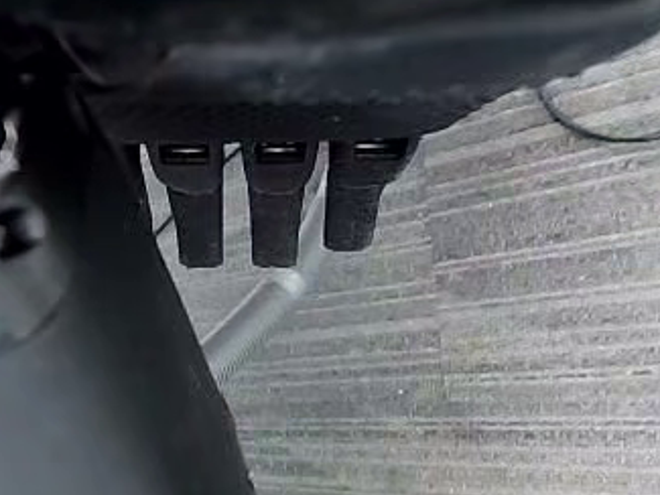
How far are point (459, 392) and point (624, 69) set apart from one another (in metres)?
0.34

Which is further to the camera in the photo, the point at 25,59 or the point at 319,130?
the point at 319,130

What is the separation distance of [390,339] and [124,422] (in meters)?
0.66

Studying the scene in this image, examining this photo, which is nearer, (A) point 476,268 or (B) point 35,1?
(B) point 35,1

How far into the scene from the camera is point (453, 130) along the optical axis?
2.249 feet

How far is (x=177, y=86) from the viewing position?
6.7cm

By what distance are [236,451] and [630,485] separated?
61.1cm

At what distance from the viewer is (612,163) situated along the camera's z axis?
61.4cm

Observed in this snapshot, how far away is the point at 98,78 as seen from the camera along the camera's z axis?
63 millimetres

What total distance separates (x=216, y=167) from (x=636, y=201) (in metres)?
0.56

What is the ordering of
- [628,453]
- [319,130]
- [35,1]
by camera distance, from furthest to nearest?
[628,453], [319,130], [35,1]

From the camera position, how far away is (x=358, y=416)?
70.6 cm

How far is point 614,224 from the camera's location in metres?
0.61

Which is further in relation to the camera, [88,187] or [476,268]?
[476,268]

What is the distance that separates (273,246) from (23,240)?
130 millimetres

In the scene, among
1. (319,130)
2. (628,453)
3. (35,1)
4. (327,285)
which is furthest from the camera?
(327,285)

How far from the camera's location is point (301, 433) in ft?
2.42

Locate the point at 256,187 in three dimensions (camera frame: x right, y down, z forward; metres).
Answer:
(-0.018, -0.014, 0.146)

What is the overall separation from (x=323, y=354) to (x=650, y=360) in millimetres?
325

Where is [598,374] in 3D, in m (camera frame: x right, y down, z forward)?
(0.244, 0.120, 0.601)

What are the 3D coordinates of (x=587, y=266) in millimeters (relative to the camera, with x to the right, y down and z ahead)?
(235, 21, 614)

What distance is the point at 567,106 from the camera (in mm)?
636

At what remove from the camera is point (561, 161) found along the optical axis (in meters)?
0.63
